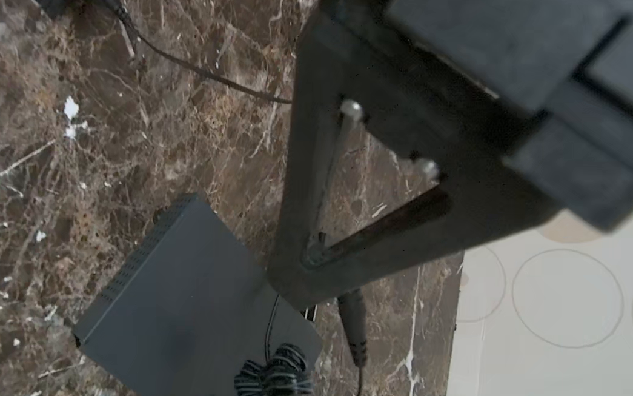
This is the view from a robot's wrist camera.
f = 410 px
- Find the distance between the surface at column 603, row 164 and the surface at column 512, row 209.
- ~27 mm
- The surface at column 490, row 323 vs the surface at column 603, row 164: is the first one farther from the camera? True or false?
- true
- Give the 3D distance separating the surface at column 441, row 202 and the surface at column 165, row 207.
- ~189 mm
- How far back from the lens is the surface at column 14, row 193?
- ~188 mm
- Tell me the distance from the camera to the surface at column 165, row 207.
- ~250 mm
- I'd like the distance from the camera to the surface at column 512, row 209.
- ~93 mm
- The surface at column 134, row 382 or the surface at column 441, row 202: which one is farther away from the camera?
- the surface at column 134, row 382
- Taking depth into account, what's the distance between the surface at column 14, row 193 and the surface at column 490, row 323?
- ~545 mm
